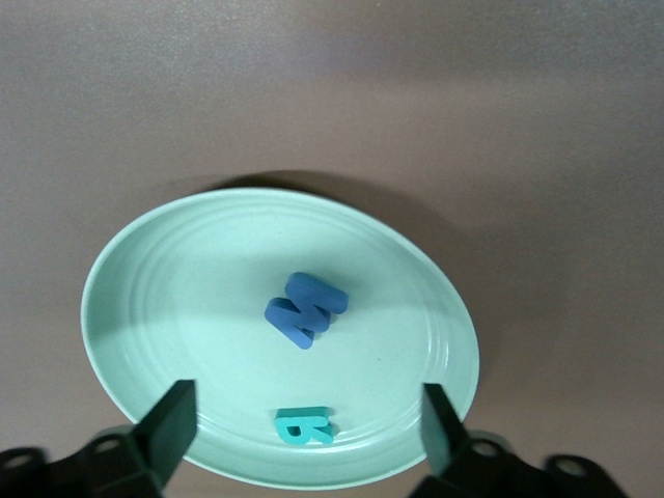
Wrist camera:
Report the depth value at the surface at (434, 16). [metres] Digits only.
0.147
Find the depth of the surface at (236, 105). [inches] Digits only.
6.6
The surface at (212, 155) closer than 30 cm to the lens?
Yes
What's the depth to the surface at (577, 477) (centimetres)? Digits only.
9.4
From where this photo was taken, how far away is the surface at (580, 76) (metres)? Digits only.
0.153
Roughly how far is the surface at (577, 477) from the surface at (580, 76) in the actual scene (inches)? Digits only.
5.5
